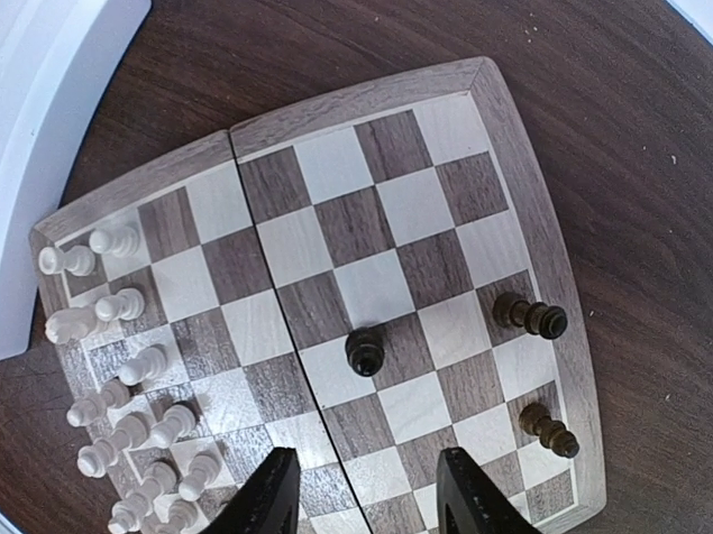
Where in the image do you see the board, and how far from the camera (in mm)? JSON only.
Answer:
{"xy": [356, 110], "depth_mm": 172}

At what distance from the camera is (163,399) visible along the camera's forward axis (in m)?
0.17

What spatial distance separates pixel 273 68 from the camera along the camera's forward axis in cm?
19.6

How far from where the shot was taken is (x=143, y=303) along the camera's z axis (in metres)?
0.17

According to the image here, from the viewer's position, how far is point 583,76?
0.20 metres

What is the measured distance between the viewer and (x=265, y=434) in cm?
17.3

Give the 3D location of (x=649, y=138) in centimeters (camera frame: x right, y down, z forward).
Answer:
(20.5, -9.0, 20.1)

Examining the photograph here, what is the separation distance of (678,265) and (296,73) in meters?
0.28

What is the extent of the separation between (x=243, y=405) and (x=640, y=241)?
256 millimetres

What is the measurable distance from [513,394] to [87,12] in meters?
0.32

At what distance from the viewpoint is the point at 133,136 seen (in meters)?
0.20

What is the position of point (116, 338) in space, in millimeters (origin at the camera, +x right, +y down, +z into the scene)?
(-127, 38, 171)

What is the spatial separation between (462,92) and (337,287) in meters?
0.12

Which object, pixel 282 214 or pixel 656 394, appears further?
pixel 656 394

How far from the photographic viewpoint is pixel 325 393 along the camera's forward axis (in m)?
0.17

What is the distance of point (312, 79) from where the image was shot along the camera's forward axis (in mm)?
197
